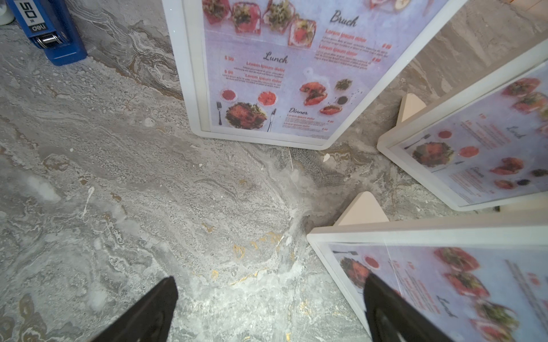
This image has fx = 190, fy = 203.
Operator: How much farther from the viewer is pixel column 154, row 150 than pixel column 234, row 34?
Robot: 8.7cm.
Operator: How much farther from the viewer is pixel column 68, row 176 than pixel column 442, row 273?
Robot: 8.4cm.
Operator: How much farther from the viewer is pixel column 403, row 165 than pixel column 160, row 217?
Robot: 6.3cm.
Operator: Depth of pixel column 215, row 75 from the viewer?
Robot: 14.7cm.
Operator: Could you tell me how far apart pixel column 68, row 176 and pixel column 215, row 75 really are?
Robot: 17.7cm.
Operator: How far is pixel column 160, row 217 away from pixel column 154, row 150?
Robot: 6.8cm.
